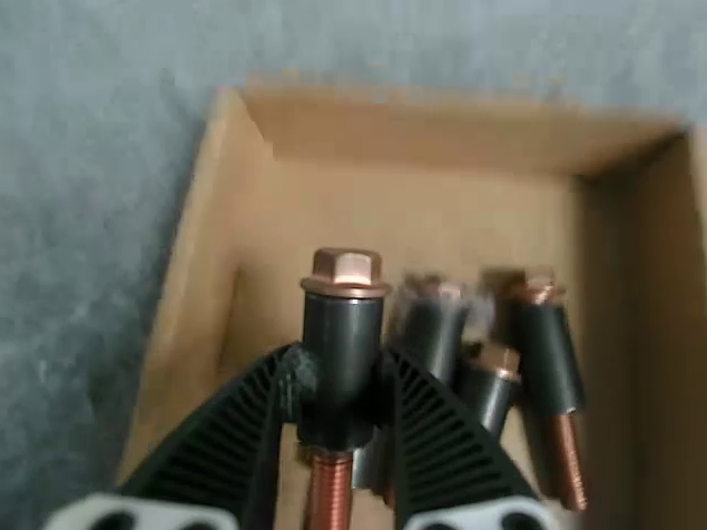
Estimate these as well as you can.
Between the point at 137,146 and the sleeved bolt seen at 341,324, the object deeper in the scene is the point at 137,146.
The estimated distance from the cardboard box seen at 192,297 to the sleeved bolt seen at 341,324 is 5.9 cm.
The depth of the cardboard box seen at 192,297 is 15.1 cm.
Along the camera's viewing axis, the point at 647,189 is 17.0 cm out.
The point at 196,461 is at a depth of 8.4 cm.
The point at 185,91 has a depth from the camera of 22.4 cm.
The point at 2,268 is at a depth of 19.9 cm.
Looking through the camera, the point at 60,203 is about 20.8 cm away.
